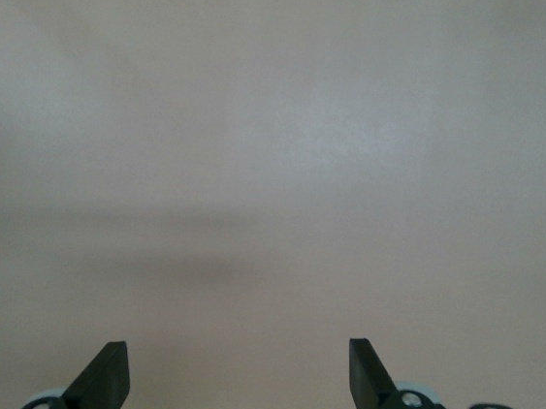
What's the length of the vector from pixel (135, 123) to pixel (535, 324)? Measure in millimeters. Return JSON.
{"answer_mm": 770}
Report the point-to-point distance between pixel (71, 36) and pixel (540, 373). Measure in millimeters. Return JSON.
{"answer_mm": 992}
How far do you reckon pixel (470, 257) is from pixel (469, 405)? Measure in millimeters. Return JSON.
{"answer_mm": 274}
